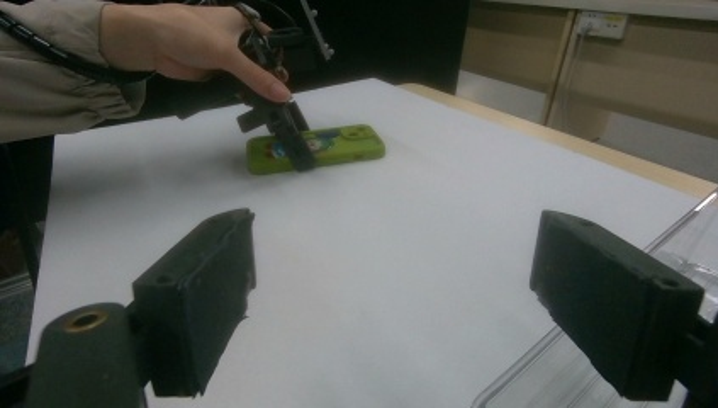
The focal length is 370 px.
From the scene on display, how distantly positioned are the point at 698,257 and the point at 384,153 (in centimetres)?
28.1

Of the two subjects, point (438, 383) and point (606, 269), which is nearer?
point (606, 269)

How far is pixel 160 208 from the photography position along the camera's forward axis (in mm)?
332

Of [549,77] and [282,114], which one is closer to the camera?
[282,114]

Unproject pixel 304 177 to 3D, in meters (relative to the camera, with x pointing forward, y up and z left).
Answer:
(0.376, 0.027, 0.055)

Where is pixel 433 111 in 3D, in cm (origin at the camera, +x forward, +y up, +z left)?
(53.6, 13.4, -10.8)

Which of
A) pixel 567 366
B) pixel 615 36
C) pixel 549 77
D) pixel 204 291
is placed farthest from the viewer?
pixel 549 77

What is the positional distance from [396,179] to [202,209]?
0.607 feet

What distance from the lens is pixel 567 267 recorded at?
0.291 ft

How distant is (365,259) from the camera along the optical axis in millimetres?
274

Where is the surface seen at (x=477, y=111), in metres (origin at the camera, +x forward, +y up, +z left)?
(0.584, 0.147, -0.188)

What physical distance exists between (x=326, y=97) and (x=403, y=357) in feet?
1.538

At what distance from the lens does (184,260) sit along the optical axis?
67 millimetres

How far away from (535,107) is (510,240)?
7.270 feet

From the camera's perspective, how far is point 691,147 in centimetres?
182.0

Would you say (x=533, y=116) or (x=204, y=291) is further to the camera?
(x=533, y=116)

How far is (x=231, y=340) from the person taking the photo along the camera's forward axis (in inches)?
8.46

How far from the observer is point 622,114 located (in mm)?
1493

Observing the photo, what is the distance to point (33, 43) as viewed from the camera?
28.4 cm

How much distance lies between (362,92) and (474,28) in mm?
1575

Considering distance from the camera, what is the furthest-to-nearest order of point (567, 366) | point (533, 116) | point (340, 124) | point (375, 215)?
point (533, 116) → point (340, 124) → point (375, 215) → point (567, 366)

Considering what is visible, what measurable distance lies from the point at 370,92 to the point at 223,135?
10.16 inches

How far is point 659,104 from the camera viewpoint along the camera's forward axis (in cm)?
136.4
